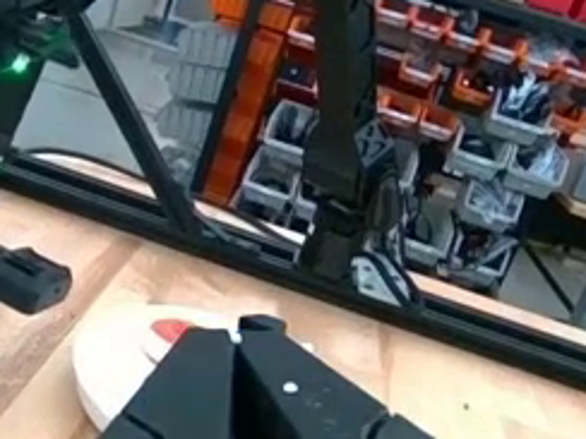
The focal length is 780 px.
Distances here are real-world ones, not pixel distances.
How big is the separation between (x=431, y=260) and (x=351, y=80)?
1.700 meters

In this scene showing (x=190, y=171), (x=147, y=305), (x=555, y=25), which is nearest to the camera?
(x=147, y=305)

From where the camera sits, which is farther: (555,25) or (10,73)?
(555,25)

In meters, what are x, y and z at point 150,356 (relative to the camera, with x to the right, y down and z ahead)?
(-0.097, 0.092, 0.516)

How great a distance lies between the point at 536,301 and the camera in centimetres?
324.9

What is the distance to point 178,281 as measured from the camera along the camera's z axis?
67.1 cm

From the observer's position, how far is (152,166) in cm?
72.7

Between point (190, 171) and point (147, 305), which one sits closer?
point (147, 305)

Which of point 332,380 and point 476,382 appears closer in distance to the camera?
point 332,380

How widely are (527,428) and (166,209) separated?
0.358 metres

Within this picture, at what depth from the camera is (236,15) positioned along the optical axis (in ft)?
8.395

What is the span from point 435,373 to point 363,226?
5.75 inches

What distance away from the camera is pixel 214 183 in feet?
8.343

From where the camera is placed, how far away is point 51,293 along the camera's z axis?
1.297 ft

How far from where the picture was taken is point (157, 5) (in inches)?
178.08

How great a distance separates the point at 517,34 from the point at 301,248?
164.8 centimetres

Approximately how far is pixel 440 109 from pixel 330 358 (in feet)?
5.620

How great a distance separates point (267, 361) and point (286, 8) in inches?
96.51

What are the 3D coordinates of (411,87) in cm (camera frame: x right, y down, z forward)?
(31.7, -36.9, 225.3)

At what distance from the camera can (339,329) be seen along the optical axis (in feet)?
2.270

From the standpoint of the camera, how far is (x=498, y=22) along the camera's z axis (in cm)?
221.0

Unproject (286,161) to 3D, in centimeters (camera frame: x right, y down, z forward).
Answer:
(-2.9, -17.5, 238.0)

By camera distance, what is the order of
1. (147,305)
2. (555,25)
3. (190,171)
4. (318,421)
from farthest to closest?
(190,171), (555,25), (147,305), (318,421)
